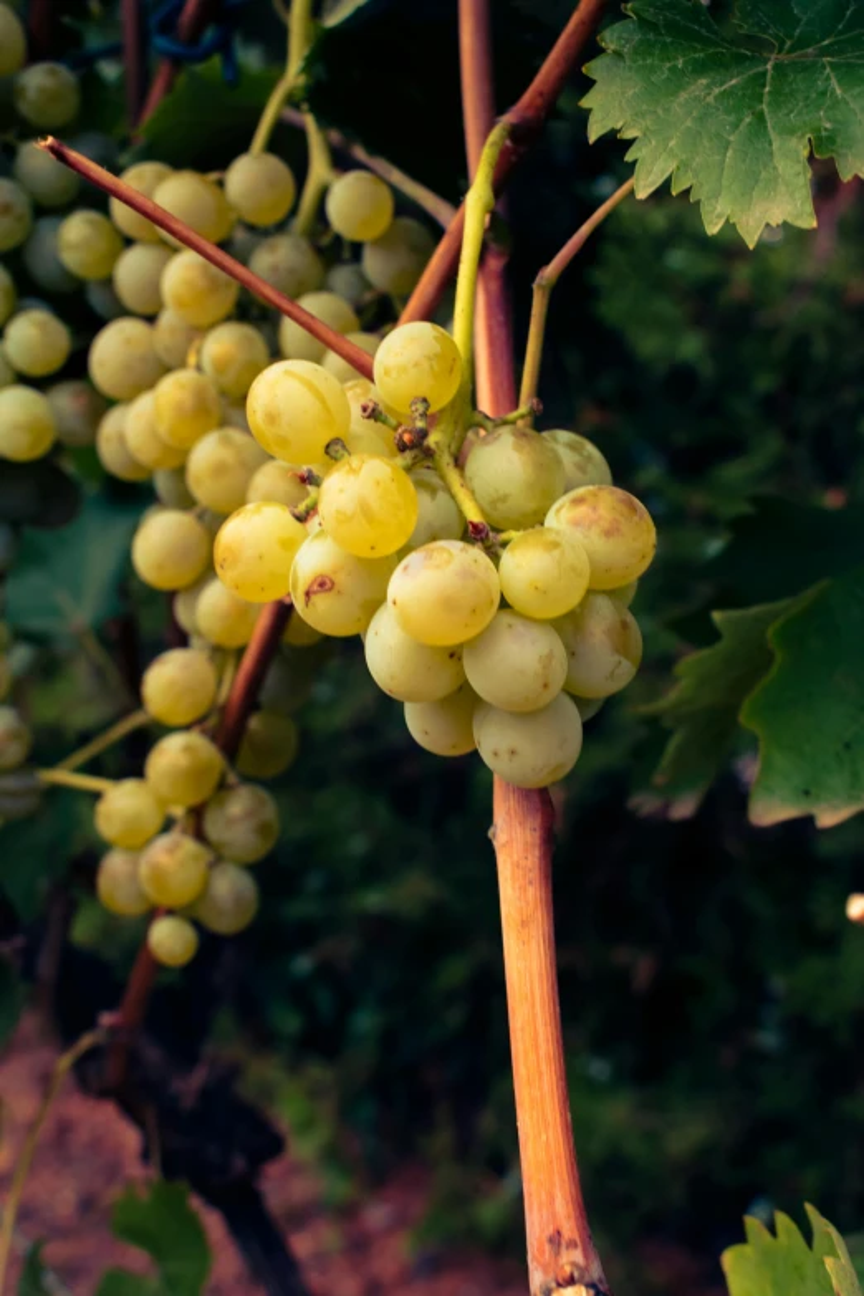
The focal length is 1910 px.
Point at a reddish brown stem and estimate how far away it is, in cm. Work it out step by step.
Pixel: (209, 252)
Opposite edges: (40, 139), (371, 368)
Size in pixels = sqrt((371 - 40)^2 + (368 - 139)^2) = 402 px
Real size: about 5.8 cm
Depth = focal length * real size / size in pixels = 1910 * 5.8 / 402 = 27.6 cm
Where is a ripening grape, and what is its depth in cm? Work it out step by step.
Pixel: (530, 742)
Opposite edges: (477, 744), (581, 740)
Size in pixels = sqrt((581 - 477)^2 + (744 - 740)^2) = 104 px
Real size: about 1.5 cm
Depth = focal length * real size / size in pixels = 1910 * 1.5 / 104 = 27.5 cm
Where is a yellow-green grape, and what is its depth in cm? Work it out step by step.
Pixel: (608, 533)
Opposite edges: (571, 490), (643, 571)
Size in pixels = sqrt((643 - 571)^2 + (571 - 490)^2) = 108 px
Real size: about 1.5 cm
Depth = focal length * real size / size in pixels = 1910 * 1.5 / 108 = 26.5 cm
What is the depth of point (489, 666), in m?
0.261
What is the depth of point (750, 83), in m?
0.304
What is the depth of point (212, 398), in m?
0.362
